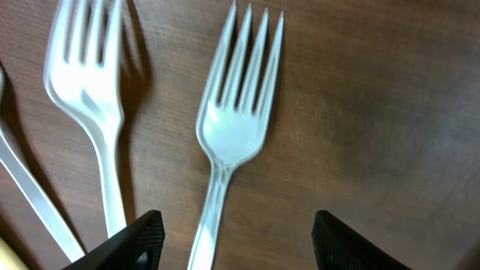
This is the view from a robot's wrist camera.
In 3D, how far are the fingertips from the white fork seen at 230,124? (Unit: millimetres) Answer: approximately 38 millimetres
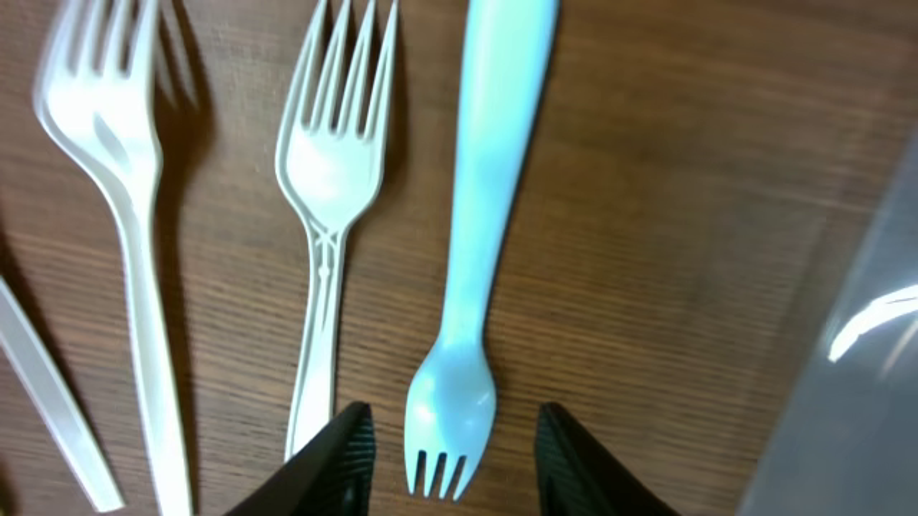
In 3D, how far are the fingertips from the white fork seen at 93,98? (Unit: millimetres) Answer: approximately 117 millimetres
